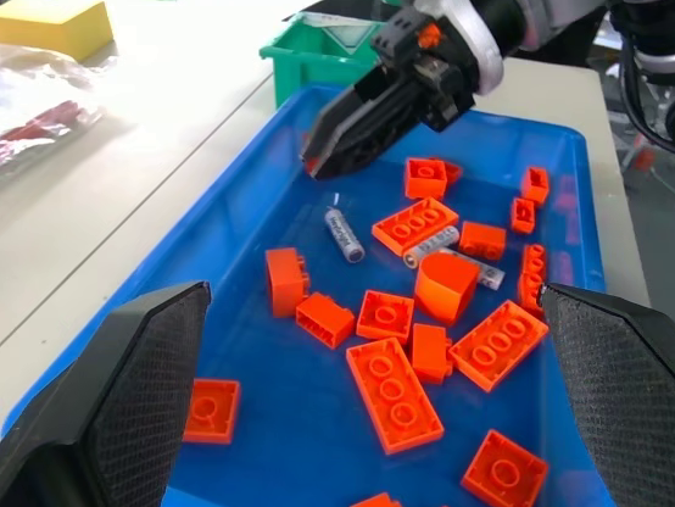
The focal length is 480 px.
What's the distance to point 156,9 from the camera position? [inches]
28.4 in
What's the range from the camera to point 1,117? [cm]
40.9 cm
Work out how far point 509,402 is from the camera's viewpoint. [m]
0.248 m
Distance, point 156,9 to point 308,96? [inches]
18.7 in
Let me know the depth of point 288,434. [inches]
9.1 in
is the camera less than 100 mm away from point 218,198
No
